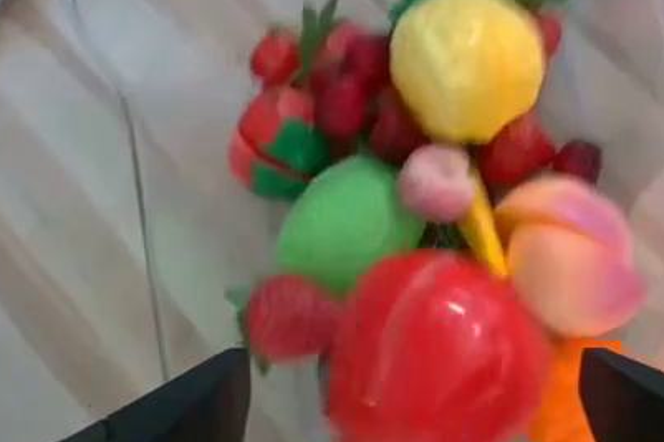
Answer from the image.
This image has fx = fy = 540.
Please report the distance between the fingertips and the round red toy fruit at x=433, y=365. Roughly is fine.
3 centimeters
